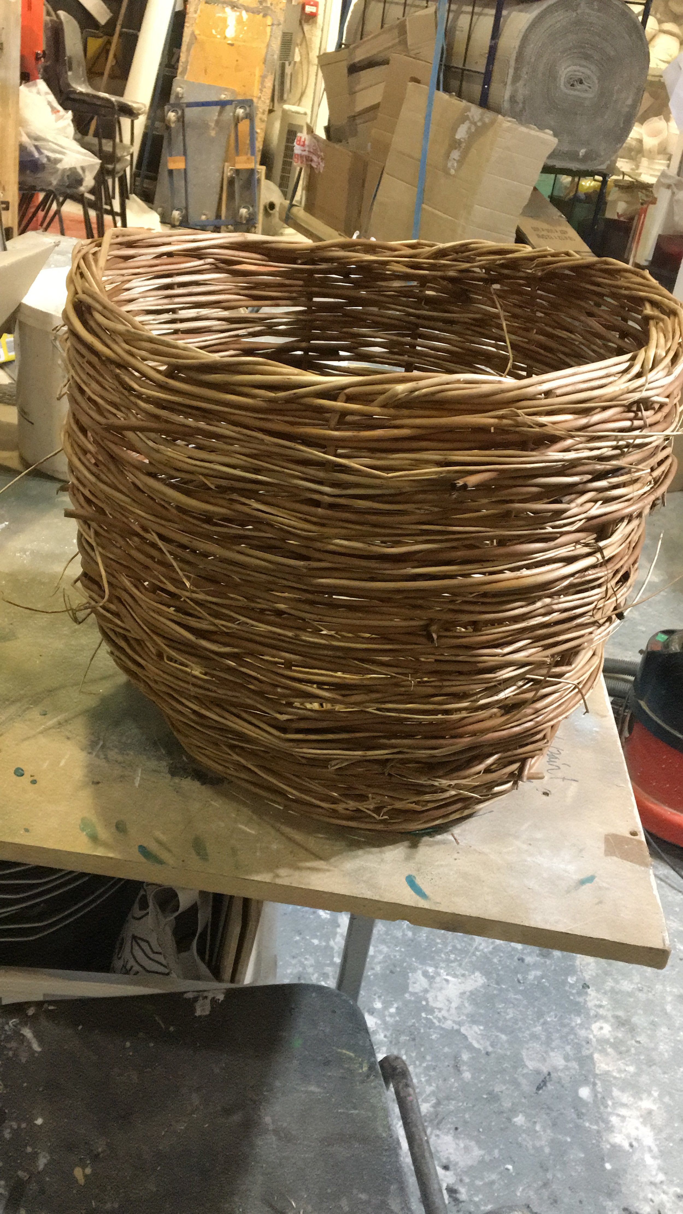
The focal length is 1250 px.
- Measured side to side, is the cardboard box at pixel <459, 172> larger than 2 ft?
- No.
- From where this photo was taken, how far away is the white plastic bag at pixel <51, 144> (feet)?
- Estimated at 10.7 ft.
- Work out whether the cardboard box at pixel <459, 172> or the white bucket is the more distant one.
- That would be the cardboard box.
